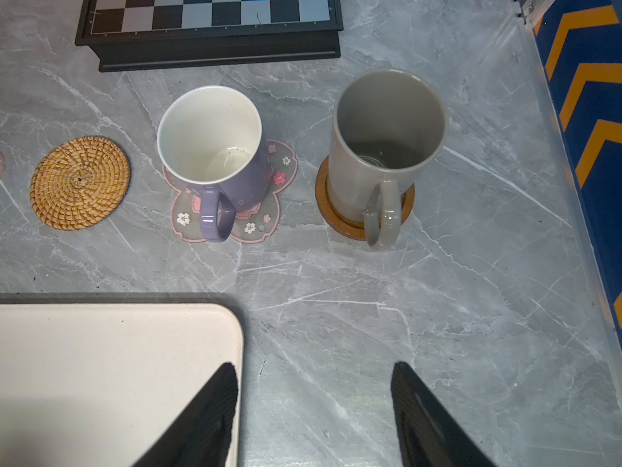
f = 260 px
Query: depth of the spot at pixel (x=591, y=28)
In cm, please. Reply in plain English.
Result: The camera's distance to the spot at pixel (x=591, y=28) comes out to 32.8 cm.
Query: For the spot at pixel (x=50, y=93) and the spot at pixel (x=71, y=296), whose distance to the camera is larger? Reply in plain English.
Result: When the spot at pixel (x=50, y=93) and the spot at pixel (x=71, y=296) are compared by camera distance, the farther is the spot at pixel (x=50, y=93).
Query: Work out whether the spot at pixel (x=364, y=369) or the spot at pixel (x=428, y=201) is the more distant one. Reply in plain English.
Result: Of the spot at pixel (x=364, y=369) and the spot at pixel (x=428, y=201), the one farther from the camera is the spot at pixel (x=428, y=201).
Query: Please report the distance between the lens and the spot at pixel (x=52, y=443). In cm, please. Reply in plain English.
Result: The depth of the spot at pixel (x=52, y=443) is 24.2 cm.
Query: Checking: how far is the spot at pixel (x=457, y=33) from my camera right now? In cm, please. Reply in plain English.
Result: The camera sees the spot at pixel (x=457, y=33) at a depth of 35.2 cm.
